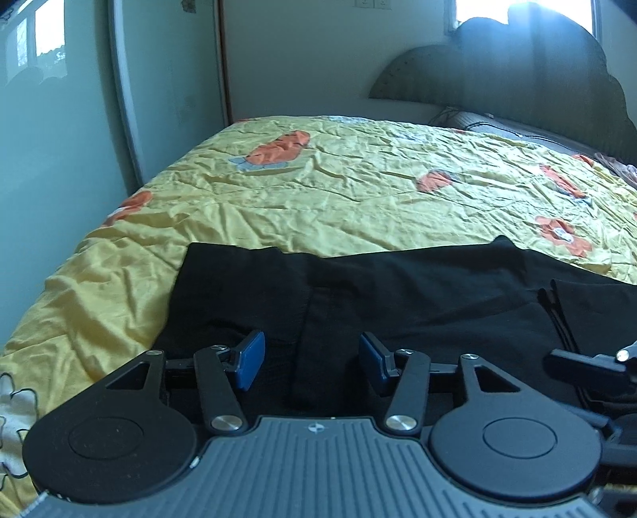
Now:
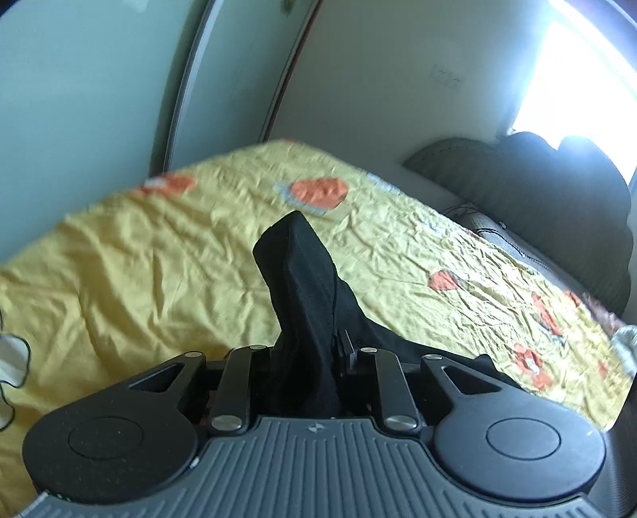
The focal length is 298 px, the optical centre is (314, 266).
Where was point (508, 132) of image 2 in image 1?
[454, 26]
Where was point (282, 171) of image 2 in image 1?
[237, 148]
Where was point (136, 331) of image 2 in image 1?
[114, 341]
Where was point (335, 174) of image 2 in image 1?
[294, 129]
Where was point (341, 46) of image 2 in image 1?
[259, 16]
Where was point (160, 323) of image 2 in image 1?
[136, 326]
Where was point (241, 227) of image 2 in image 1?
[201, 210]
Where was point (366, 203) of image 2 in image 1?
[331, 141]
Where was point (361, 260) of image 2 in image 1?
[334, 192]
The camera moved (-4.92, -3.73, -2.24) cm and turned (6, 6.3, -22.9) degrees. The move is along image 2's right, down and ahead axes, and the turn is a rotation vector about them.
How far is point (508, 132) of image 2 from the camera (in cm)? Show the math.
Same point in image 1: (454, 26)
Lens distortion: too large to triangulate
Depth: about 118.4 cm
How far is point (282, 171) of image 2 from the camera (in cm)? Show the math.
Same point in image 1: (237, 148)
Lens distortion: too large to triangulate
Depth: about 52.1 cm
